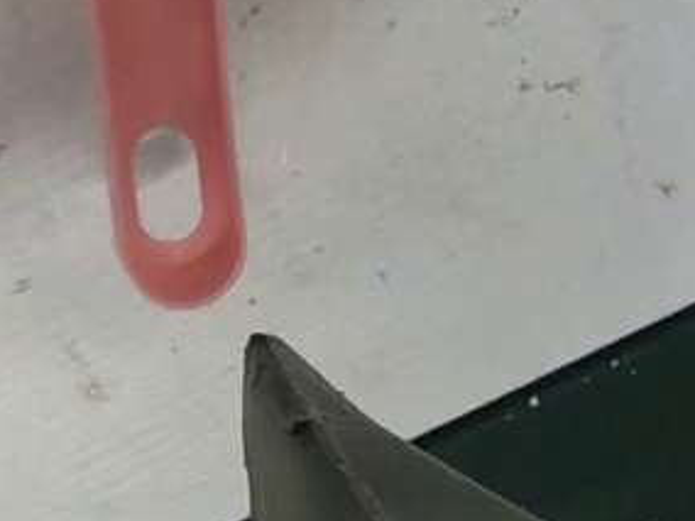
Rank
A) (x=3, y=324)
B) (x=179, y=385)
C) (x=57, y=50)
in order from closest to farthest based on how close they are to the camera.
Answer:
1. (x=57, y=50)
2. (x=3, y=324)
3. (x=179, y=385)

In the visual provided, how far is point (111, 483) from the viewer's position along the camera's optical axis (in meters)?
0.28

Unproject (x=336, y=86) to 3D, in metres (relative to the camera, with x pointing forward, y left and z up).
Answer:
(0.257, 0.004, 0.041)

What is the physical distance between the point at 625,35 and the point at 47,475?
184 millimetres

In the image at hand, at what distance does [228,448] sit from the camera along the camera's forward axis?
0.949 ft

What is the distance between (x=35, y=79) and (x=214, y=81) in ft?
0.16

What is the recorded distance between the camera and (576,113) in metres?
0.28

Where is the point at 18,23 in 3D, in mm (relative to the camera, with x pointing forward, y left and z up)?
(226, 73, 53)

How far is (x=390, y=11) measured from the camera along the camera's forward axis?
25.3cm

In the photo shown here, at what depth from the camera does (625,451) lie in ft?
1.08

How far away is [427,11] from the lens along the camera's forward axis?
0.26m

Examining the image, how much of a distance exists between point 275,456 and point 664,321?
0.737 ft

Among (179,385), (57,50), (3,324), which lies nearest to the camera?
(57,50)

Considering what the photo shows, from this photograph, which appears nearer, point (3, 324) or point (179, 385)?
point (3, 324)

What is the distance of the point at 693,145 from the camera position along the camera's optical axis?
0.29m

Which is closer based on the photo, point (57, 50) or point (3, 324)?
point (57, 50)

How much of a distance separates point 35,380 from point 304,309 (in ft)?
0.24

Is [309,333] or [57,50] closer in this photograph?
[57,50]

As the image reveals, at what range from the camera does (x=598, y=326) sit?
1.014ft

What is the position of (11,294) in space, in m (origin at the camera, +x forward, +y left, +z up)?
(0.252, 0.083, -0.009)

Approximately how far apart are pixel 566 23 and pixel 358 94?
2.09 inches

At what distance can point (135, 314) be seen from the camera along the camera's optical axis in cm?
26.5

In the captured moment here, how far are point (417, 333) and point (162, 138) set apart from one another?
3.53 inches
